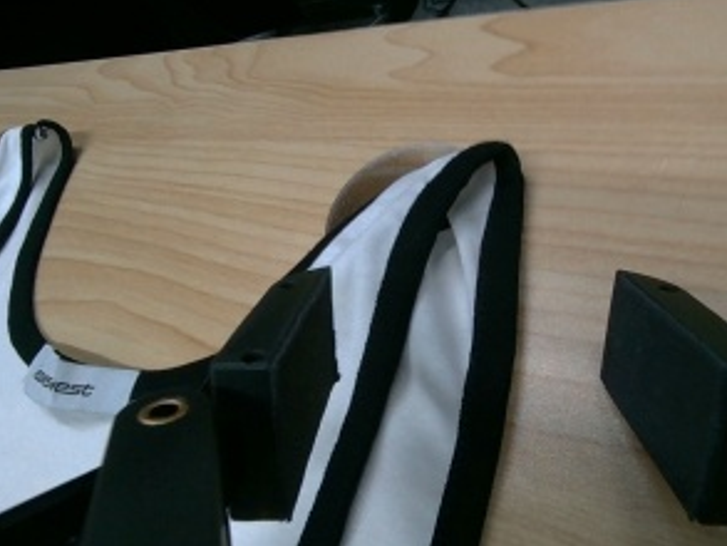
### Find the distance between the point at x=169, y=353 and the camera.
About 17.1 centimeters.

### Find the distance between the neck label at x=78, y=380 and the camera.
About 18.0 centimeters.

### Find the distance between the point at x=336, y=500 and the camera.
About 11.8 centimeters.

